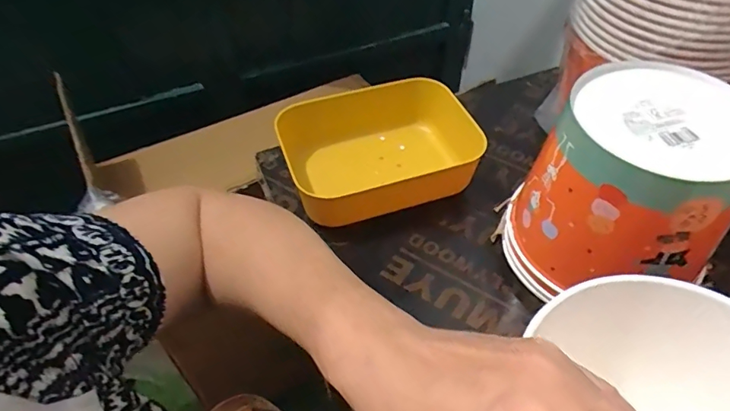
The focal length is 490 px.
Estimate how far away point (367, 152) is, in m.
0.482
